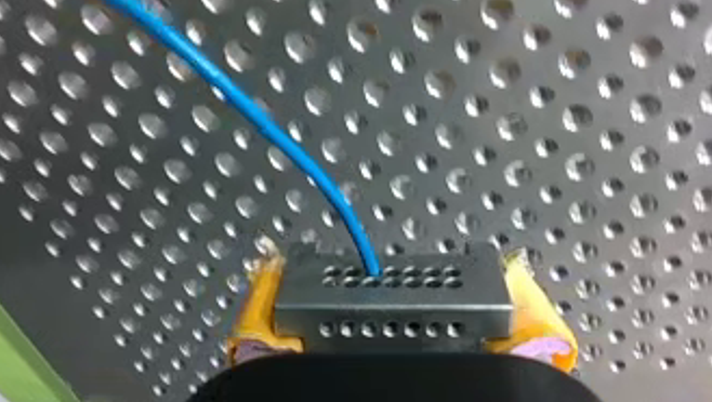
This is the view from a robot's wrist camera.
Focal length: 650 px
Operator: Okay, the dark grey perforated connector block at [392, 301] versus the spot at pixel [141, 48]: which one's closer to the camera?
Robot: the dark grey perforated connector block at [392, 301]
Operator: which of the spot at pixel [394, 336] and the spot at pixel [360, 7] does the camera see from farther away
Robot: the spot at pixel [360, 7]
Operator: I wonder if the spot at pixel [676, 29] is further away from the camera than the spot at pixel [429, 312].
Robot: yes
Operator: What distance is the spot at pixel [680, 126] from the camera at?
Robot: approximately 20.3 cm
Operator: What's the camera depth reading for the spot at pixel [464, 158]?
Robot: approximately 21.9 cm
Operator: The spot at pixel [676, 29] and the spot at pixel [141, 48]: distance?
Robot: approximately 16.1 cm
